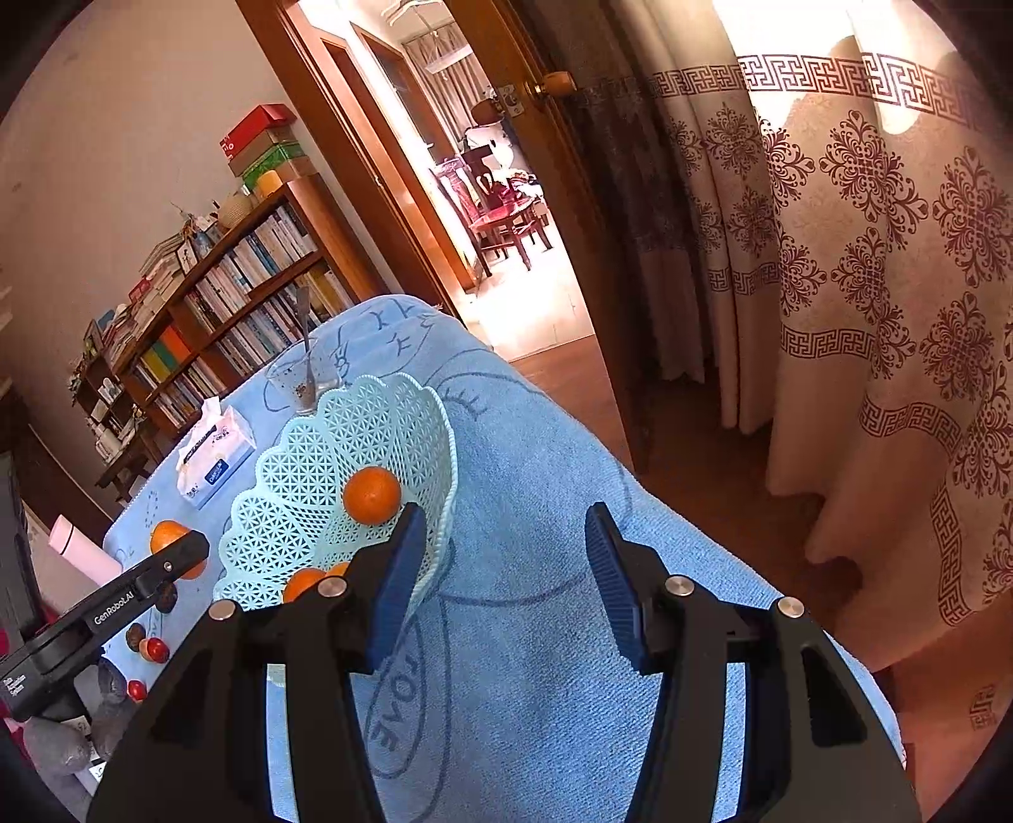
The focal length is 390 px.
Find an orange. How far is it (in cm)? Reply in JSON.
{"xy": [371, 496], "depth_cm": 23.0}
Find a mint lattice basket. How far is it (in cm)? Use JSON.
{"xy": [290, 524], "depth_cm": 27.1}
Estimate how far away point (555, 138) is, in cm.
55.0
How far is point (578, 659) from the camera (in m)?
0.136
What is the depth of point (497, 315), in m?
2.241
